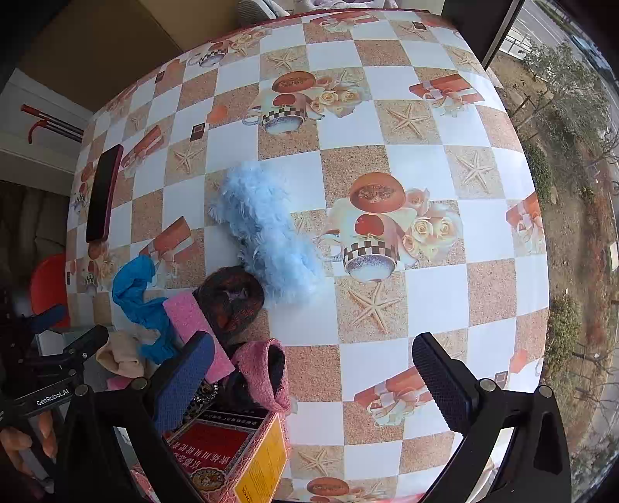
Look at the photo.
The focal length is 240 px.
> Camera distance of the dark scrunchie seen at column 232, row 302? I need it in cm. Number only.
17.4
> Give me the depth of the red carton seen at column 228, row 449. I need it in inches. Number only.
5.2
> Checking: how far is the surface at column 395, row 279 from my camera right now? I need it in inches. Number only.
8.1
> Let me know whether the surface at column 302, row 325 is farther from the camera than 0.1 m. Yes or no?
yes
